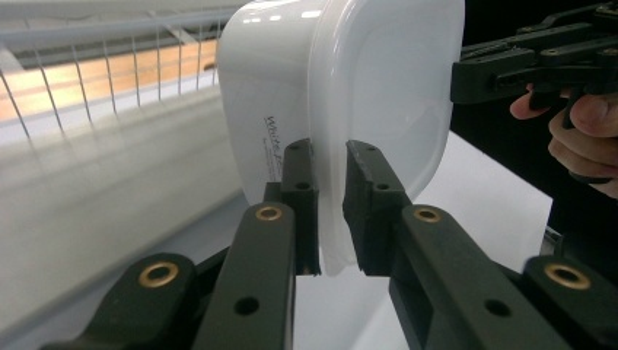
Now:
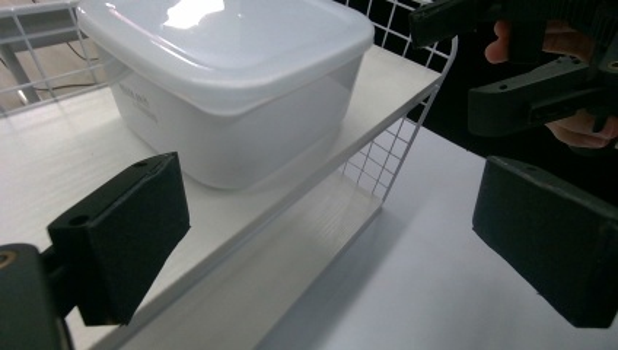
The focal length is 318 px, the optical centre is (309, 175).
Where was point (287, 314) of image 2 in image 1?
[219, 208]
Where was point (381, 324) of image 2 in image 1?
hidden
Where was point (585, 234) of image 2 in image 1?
on the gripper
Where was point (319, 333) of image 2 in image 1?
hidden
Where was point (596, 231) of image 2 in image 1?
on the gripper
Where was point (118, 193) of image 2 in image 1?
on the gripper
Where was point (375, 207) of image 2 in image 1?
hidden
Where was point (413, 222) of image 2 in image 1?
hidden
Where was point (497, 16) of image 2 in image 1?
moved
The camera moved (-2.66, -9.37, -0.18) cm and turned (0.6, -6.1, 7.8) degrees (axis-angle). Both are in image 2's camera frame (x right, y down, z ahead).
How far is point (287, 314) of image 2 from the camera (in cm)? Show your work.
Same point in image 1: (219, 208)
Lens distortion: small
Corrected for the turn = (219, 208) rotated by (-0.6, 6.1, -7.8) degrees = (260, 220)
Parallax in y = 220 - 314 = -94 px
Pixels from centre = 220 - 175 = 45 px
Depth = (focal length × move down - pixels from centre × move ahead) / parallax = (318 × (-9.37) - 45 × (-0.18)) / (-94) = (-2979.66 - (-8.1)) / (-94) = -2971.56 / (-94) = 31.6 cm
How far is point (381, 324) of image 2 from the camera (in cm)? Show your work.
Same point in image 1: hidden, so can't triangulate
Depth by eye ≈ 32.3 cm
